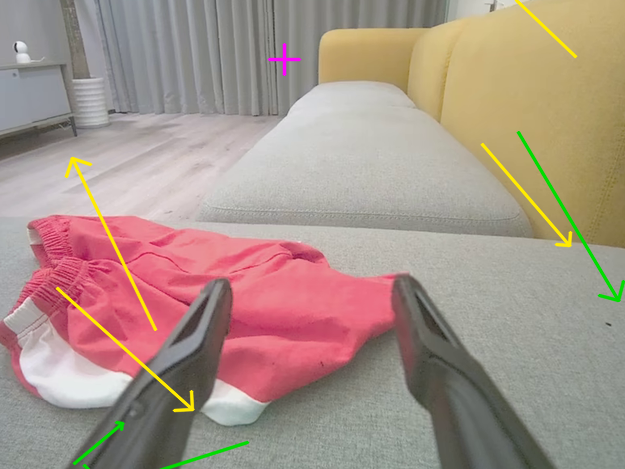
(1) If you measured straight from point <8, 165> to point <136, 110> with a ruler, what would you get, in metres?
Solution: 1.94 meters
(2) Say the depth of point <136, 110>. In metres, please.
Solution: 3.93 meters
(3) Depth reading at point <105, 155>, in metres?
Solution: 2.39 meters
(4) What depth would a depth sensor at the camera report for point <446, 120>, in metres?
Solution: 1.44 meters
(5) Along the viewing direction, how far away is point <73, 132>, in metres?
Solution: 2.97 meters
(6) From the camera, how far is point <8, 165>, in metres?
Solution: 2.18 meters
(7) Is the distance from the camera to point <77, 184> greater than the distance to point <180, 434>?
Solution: yes
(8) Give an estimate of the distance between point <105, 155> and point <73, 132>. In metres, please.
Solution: 0.84 meters
